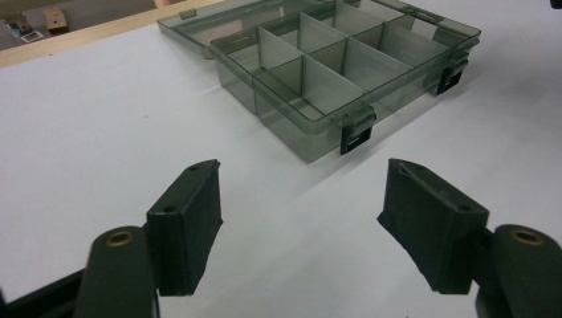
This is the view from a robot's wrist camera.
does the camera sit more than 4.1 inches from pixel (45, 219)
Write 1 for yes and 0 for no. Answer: 1
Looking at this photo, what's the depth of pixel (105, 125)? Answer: 23.2 centimetres
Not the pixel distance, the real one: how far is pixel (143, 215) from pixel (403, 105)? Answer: 21.5 centimetres
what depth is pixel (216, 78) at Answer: 27.7 centimetres
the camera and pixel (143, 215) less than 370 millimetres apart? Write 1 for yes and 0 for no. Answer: 1
